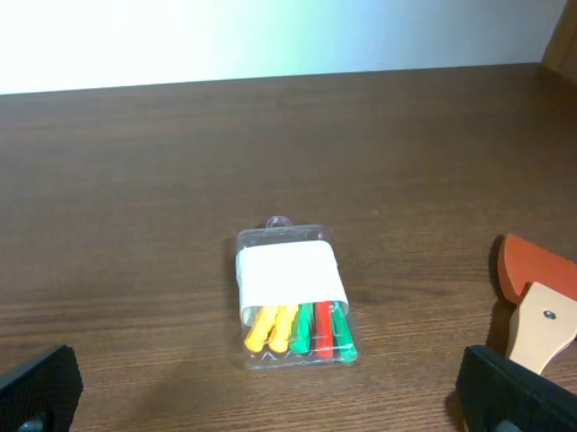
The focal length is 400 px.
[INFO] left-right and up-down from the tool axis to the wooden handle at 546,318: 7.3 inches to the right, 3.7 inches down.
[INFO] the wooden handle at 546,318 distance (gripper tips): 9.8 inches.
